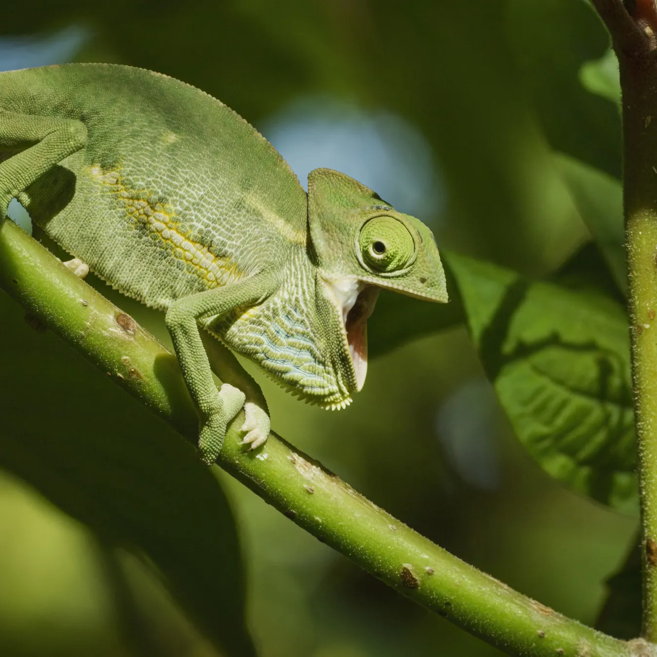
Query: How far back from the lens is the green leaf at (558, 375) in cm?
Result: 40.0 cm
